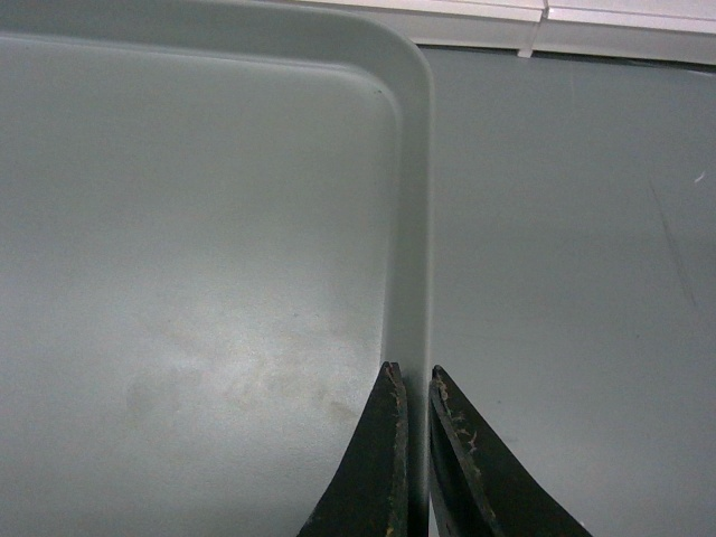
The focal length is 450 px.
1. Depth of the point at [298, 149] minus depth of the point at [279, 376] in cm?
About 3.1 centimeters
2. Give the depth of the point at [126, 500] relative to the camera. Give it in cm.
About 9.5 centimeters
3. Can you tell how far the point at [15, 496] is from the camera in cm?
About 9.3 centimeters
4. What's the z-distance of the point at [54, 484] from the camera in cm?
About 9.4 centimeters
5. What's the length of the vector from the point at [279, 376] to the point at [319, 402] in cm?
About 1.2 centimeters
6. Which has the larger distance to the camera, the point at [319, 402] or the point at [369, 20]?
The point at [369, 20]
7. How much distance lies between the point at [126, 500] and the point at [54, 484], point to point in cm?
About 1.6 centimeters
8. Measure the point at [15, 496] to the point at [298, 149], straight line. Give it in cm.
About 10.9 centimeters
